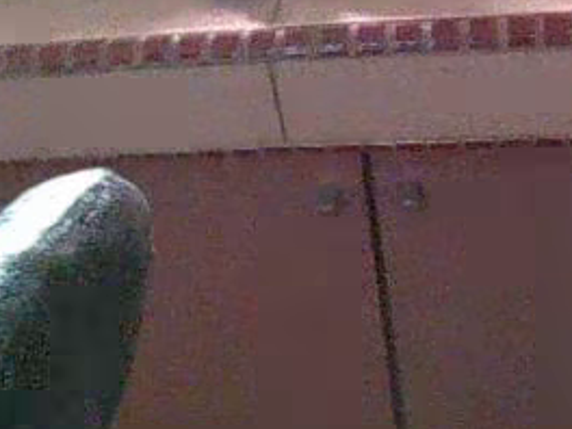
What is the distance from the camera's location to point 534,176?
1.779 feet

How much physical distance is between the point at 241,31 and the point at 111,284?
388mm

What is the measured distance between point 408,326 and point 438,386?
8.6cm

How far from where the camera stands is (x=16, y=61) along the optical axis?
488 millimetres

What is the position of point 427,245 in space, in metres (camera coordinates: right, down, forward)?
(0.099, 0.021, 0.602)

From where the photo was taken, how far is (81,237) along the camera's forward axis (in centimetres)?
8.5

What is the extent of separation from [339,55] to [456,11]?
6.4 centimetres

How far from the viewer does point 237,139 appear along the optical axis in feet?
1.633

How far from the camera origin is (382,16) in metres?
0.449

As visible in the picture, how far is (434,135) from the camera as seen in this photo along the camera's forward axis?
0.472 metres

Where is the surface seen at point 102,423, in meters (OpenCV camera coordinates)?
(-0.017, 0.020, 0.089)

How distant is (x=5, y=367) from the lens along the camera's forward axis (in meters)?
0.071

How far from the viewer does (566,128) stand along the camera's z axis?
456mm

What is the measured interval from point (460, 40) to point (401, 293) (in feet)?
0.832

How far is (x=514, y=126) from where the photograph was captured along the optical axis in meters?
0.460

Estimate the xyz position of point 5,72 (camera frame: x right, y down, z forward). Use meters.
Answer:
(-0.149, -0.077, 0.491)
